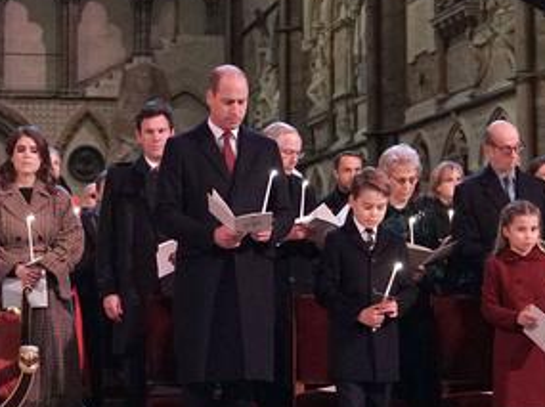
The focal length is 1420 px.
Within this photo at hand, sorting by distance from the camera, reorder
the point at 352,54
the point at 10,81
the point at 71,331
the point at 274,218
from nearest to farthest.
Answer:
the point at 274,218 → the point at 71,331 → the point at 352,54 → the point at 10,81

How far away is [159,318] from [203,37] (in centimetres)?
2481

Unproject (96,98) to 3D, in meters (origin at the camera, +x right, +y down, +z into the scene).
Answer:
(-3.77, -2.26, 30.51)

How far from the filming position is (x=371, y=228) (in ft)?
21.1

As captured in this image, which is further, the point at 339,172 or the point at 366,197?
the point at 339,172

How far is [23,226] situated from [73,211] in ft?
0.97

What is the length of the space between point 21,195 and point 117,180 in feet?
1.73

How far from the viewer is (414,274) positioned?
6564 mm

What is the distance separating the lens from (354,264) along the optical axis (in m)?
6.38

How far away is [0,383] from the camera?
21.3ft

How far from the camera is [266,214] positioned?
5930 millimetres

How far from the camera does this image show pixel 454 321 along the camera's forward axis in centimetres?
714

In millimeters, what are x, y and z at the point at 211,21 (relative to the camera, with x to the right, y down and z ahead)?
(-1350, -4008, 31346)

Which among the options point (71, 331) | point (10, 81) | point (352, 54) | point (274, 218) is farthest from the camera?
point (10, 81)

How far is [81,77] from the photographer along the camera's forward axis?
1212 inches

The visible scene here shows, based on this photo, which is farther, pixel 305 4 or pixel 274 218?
pixel 305 4

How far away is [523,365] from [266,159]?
1.50 metres

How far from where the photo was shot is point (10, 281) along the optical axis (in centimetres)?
718

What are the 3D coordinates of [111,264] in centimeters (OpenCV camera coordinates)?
(-83, 31, 731)

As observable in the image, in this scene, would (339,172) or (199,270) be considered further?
(339,172)

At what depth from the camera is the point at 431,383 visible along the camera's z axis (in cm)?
722

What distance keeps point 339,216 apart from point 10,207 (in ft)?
5.96

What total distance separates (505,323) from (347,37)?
16962mm
